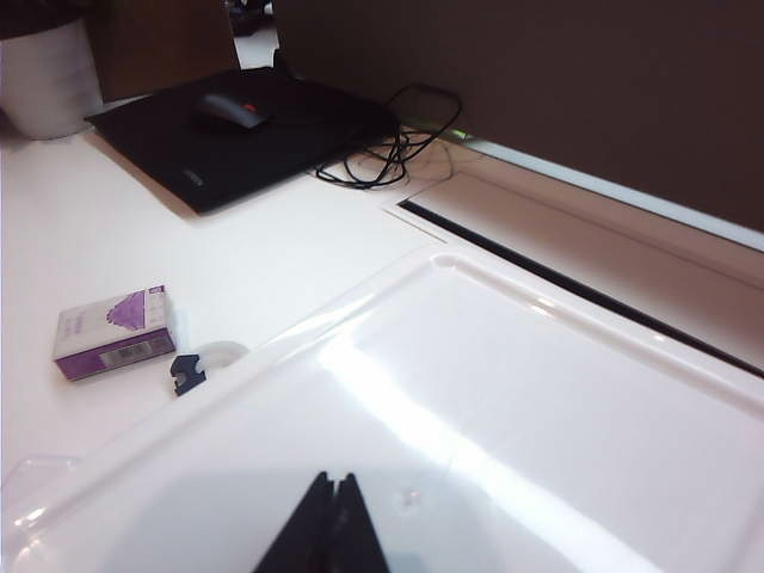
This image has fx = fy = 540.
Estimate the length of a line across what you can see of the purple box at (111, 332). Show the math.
Real size ≈ 5.1 cm
Opposite edges: (103, 301), (120, 366)
Size in pixels = √((120 − 103)² + (366 − 301)²) = 67 px
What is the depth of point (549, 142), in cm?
51.3
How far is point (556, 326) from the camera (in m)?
0.37
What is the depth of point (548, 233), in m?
0.47
